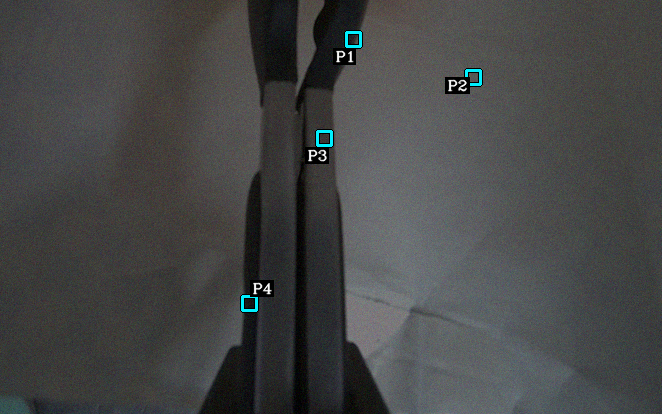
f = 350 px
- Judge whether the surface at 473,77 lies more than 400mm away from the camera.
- Nope
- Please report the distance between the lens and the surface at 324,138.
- The camera is 76mm from the surface at 324,138.
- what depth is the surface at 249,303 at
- Its depth is about 68mm.
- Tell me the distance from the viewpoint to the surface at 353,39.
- I'd estimate 87mm.
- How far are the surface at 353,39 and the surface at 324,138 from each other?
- It comes to 29mm.
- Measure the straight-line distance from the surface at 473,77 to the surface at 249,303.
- I get 195mm.
